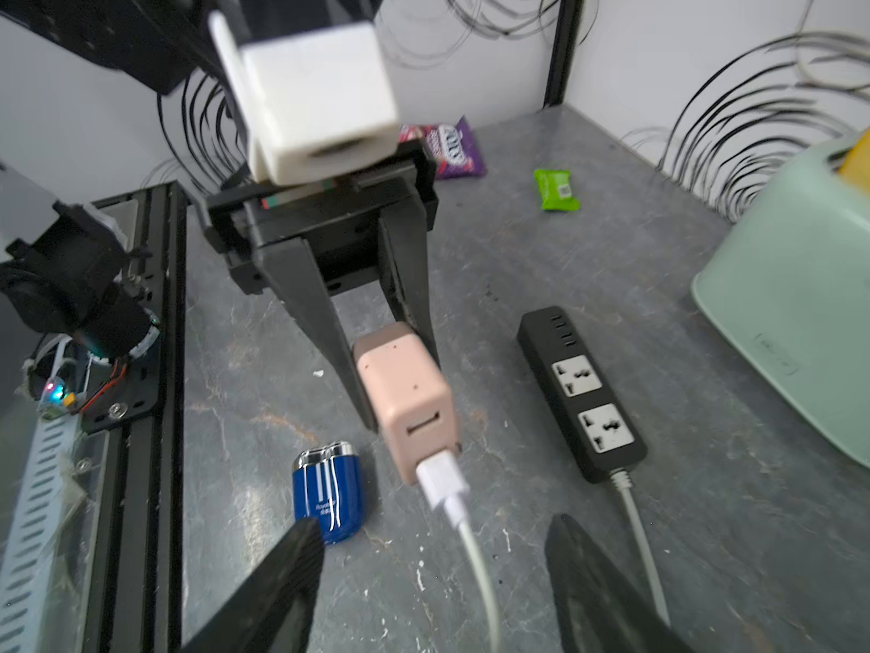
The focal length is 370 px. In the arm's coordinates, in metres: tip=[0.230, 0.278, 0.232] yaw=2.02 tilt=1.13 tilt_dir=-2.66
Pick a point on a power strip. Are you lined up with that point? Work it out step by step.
Power strip: at (607, 445)
Spot straight below the gripper: (455, 597)
Error right in the image ~ 0.128 m
Error up in the image ~ 0.095 m
Image right, in the arm's axes = (cos(yaw), sin(yaw)) = (cos(2.02), sin(2.02)) = (-0.434, 0.901)
Image up, in the arm's axes = (-sin(yaw), cos(yaw)) = (-0.901, -0.434)
Move = error right * image right + error up * image up = 0.128 * (-0.434, 0.901) + 0.095 * (-0.901, -0.434) = (-0.141, 0.074) m
Goal = tip + move = (0.230, 0.278) + (-0.141, 0.074) = (0.089, 0.352) m
Distance to move = sqrt((-0.141)**2 + 0.074**2) = 0.159 m
Lined up (within 0.02 m)? 0.159 >= 0.02, so no
